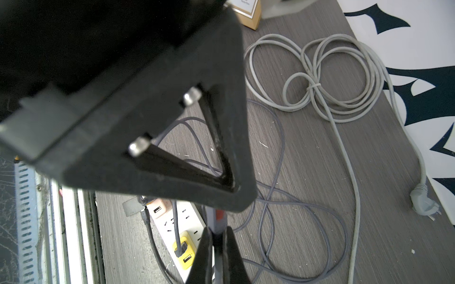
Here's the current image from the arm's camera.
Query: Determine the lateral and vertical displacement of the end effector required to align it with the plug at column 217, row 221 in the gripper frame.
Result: 0.1 in left / 0.7 in up.
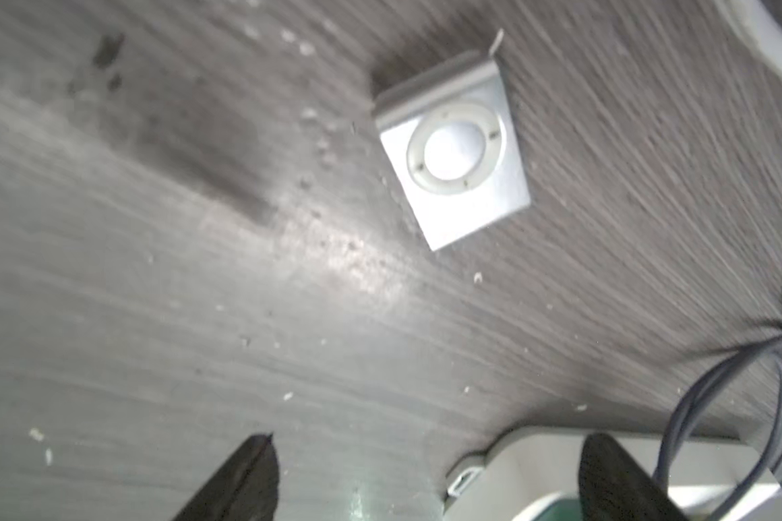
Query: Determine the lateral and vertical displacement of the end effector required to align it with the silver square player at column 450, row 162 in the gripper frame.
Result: 0.3 in right / 2.0 in up.
